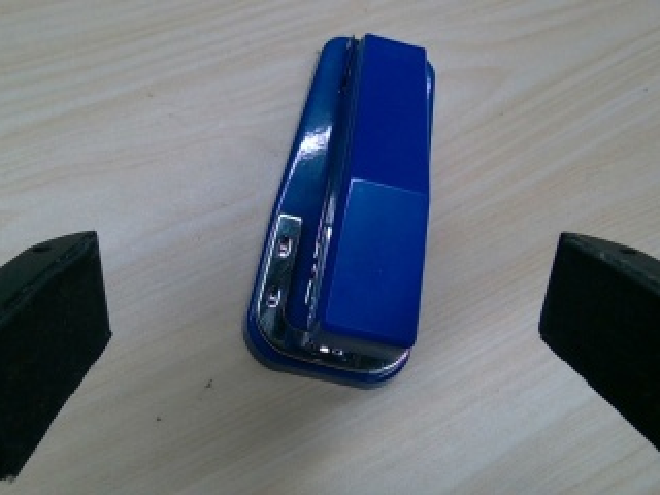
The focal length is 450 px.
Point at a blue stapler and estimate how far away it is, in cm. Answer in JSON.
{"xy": [333, 310], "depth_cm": 11.5}
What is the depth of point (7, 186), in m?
0.165
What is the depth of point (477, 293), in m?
0.173
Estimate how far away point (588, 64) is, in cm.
20.9
